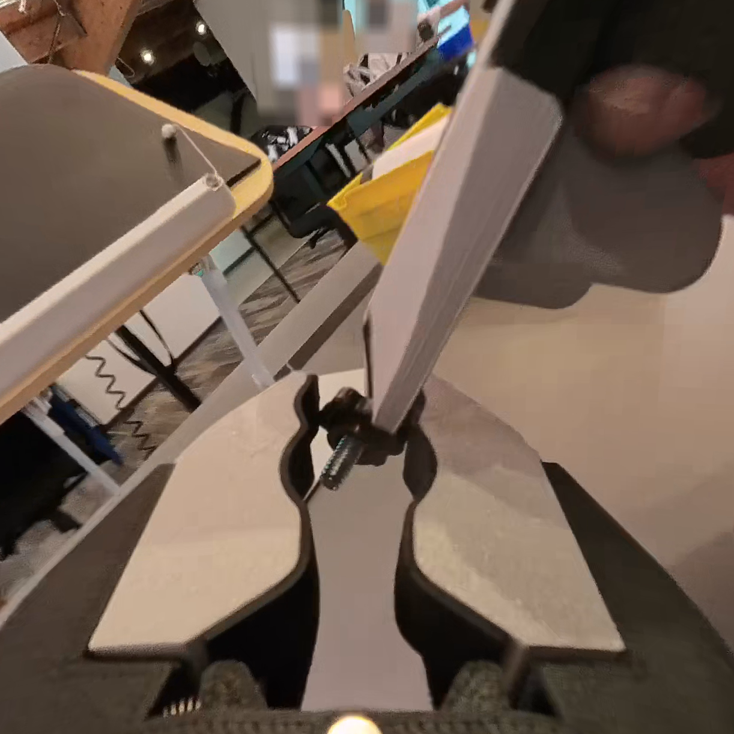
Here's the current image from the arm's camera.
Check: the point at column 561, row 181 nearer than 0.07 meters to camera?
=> no
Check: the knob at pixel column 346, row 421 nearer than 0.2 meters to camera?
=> yes
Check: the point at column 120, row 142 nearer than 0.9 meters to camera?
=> yes
